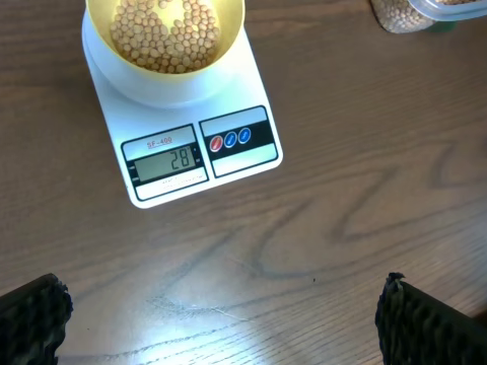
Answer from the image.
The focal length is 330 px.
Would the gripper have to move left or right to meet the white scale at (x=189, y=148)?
Left.
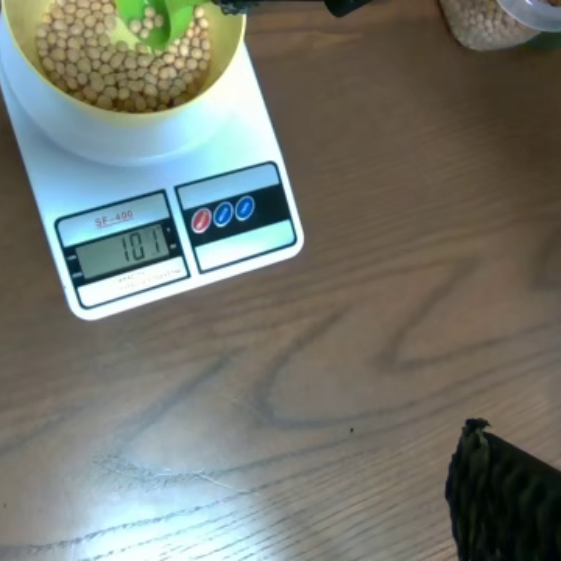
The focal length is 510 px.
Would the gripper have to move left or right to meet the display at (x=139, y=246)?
Left.
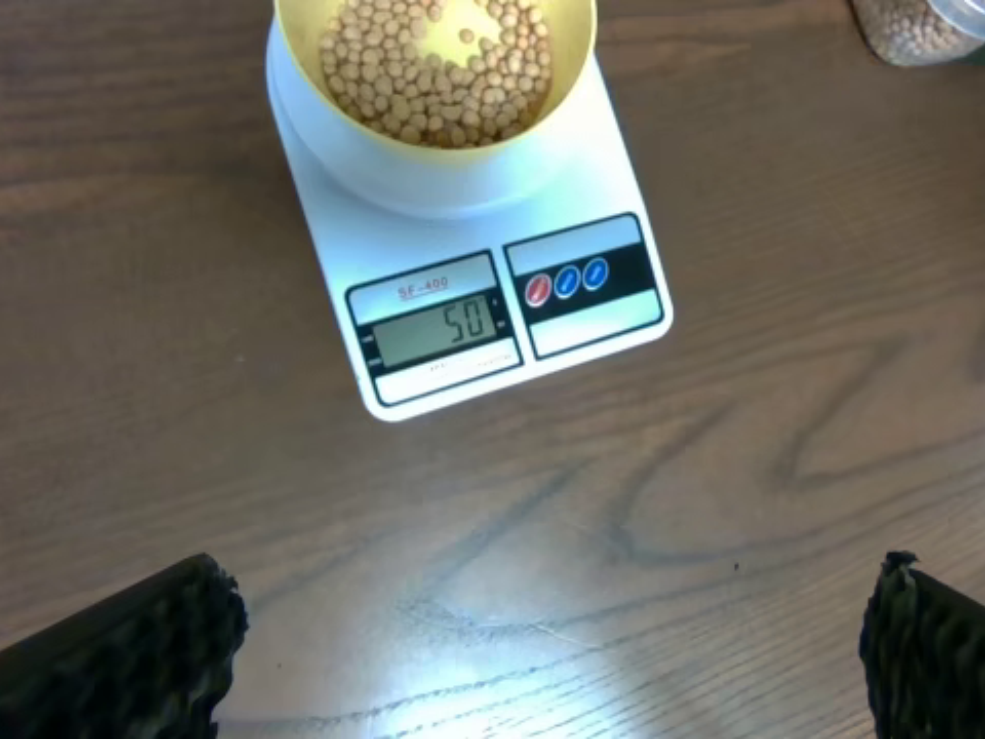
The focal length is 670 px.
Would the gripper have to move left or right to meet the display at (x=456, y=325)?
Left.
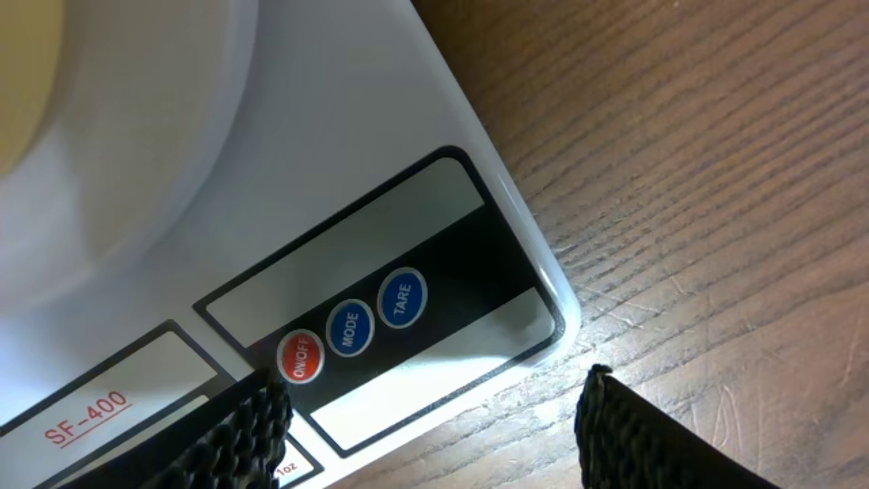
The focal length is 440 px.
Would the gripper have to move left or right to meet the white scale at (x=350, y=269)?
Left.
